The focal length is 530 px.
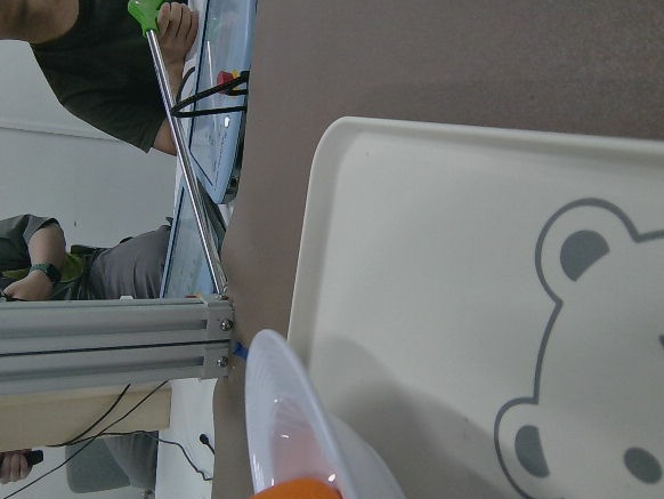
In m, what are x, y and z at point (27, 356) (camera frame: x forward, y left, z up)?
(0.384, 0.225, -0.079)

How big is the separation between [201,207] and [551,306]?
66.0 cm

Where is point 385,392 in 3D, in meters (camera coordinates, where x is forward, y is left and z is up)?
(0.258, -0.026, -0.069)

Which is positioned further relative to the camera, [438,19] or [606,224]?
[438,19]

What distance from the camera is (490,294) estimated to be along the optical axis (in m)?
0.200

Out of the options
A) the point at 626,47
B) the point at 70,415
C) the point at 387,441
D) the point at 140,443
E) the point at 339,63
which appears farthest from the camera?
the point at 140,443

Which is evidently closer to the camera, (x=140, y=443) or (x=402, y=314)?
(x=402, y=314)

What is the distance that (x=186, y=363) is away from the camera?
437 millimetres

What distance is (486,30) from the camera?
20.6 centimetres

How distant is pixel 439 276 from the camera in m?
0.225

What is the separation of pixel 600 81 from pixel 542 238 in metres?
0.052

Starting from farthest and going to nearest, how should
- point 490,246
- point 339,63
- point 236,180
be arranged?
point 236,180 > point 339,63 > point 490,246

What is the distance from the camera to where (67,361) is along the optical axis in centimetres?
39.7

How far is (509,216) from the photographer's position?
19.3cm

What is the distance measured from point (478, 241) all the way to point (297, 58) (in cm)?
21.2

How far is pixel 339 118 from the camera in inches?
11.08

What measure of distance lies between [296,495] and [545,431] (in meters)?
0.091

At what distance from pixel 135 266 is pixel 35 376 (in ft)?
2.951

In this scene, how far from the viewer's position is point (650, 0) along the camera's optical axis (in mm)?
152

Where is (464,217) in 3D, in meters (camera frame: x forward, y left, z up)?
(0.212, -0.053, 0.013)

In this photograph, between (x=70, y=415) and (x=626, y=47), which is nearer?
(x=626, y=47)

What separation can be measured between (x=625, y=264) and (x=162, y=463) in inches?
47.17

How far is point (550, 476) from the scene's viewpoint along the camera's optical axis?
17.6cm
